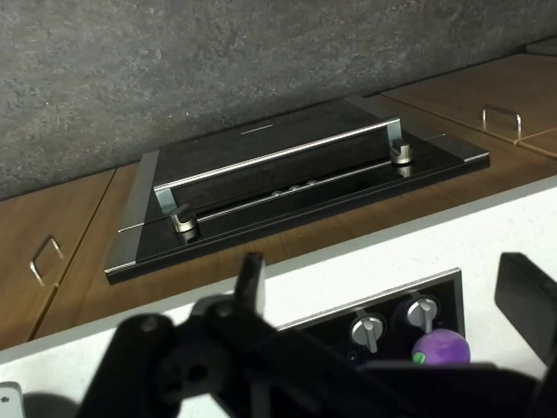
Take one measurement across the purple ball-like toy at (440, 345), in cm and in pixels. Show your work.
Actual span ≈ 6.6 cm
Endpoints: (412, 348), (468, 344)
Span in the image = √((468 − 412)² + (348 − 344)²) = 56 px
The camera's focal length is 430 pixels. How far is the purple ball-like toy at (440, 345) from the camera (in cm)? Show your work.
Distance = focal length × actual span / span in the image = 430 × 6.6 / 56 = 50.7 cm
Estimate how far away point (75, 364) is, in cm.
48.6
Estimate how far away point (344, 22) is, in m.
1.190
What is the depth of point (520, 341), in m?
0.623
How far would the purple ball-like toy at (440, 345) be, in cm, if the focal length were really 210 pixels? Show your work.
Distance = focal length × actual span / span in the image = 210 × 6.6 / 56 = 24.8 cm
